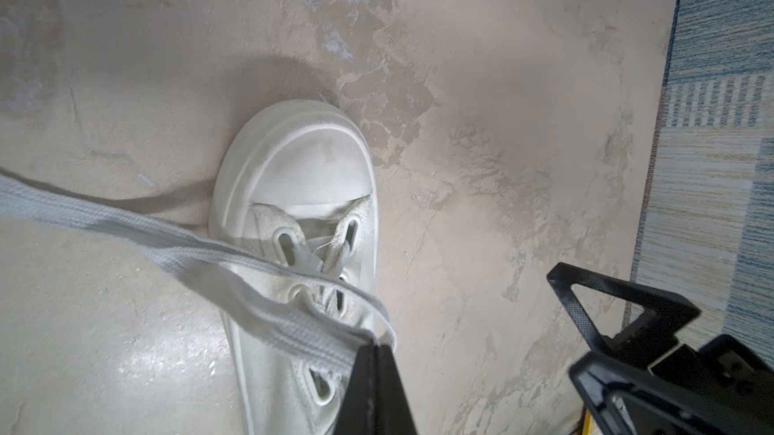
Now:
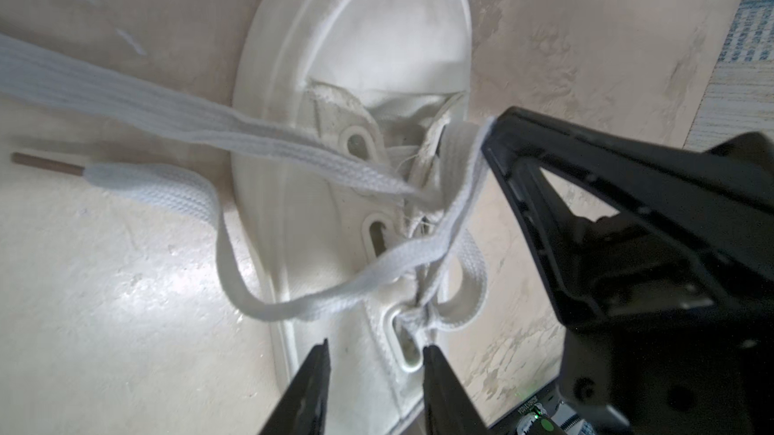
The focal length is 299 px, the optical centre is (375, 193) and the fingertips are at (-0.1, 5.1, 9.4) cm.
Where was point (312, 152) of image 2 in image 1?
[238, 258]
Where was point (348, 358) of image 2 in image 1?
[279, 397]
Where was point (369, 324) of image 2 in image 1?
[291, 369]
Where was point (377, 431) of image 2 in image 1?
out of view
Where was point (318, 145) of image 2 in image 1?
[242, 253]
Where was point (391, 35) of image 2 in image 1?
[303, 171]
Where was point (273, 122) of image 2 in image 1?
[220, 237]
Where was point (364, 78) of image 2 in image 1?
[287, 198]
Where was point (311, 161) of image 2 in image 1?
[238, 263]
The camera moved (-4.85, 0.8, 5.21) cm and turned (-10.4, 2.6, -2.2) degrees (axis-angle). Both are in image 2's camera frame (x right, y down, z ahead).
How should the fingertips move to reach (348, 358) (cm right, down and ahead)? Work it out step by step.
Match in image 1: (279, 397)
Lens distortion: small
With the camera's turn undone = (279, 397) rotated by (10.4, -2.6, 2.2) degrees = (268, 324)
Disparity in x = 268 - 348 = -80 px
Pixels from centre = 268 - 375 = -107 px
Depth = (focal length * move right - pixels from centre * move ahead) / disparity = (299 * (-4.85) - (-107) * 5.21) / (-80) = (-1450.15 - (-557.47)) / (-80) = -892.68 / (-80) = 11.2 cm
Right of the camera ≈ -1.0 cm
Down from the camera ≈ 5.8 cm
From the fingertips = (right, down, depth) - fingertips = (-1.0, 5.8, 11.2) - (-0.1, 5.1, 9.4) = (-0.9, 0.7, 1.8) cm
Is that point where the fingertips would close? maybe
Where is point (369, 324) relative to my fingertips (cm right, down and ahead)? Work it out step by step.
Match in image 1: (291, 369)
Lens distortion: small
With the camera's turn undone = (291, 369) rotated by (10.4, -2.6, 2.2) degrees = (278, 301)
Disparity in x = 278 - 369 = -91 px
Pixels from centre = 278 - 375 = -97 px
Depth = (focal length * move right - pixels from centre * move ahead) / disparity = (299 * (-4.85) - (-97) * 5.21) / (-91) = (-1450.15 - (-505.37)) / (-91) = -944.78 / (-91) = 10.4 cm
Right of the camera ≈ -0.2 cm
Down from the camera ≈ 4.3 cm
From the fingertips = (right, down, depth) - fingertips = (-0.2, 4.3, 10.4) - (-0.1, 5.1, 9.4) = (-0.1, -0.8, 1.0) cm
Is that point where the fingertips would close? maybe
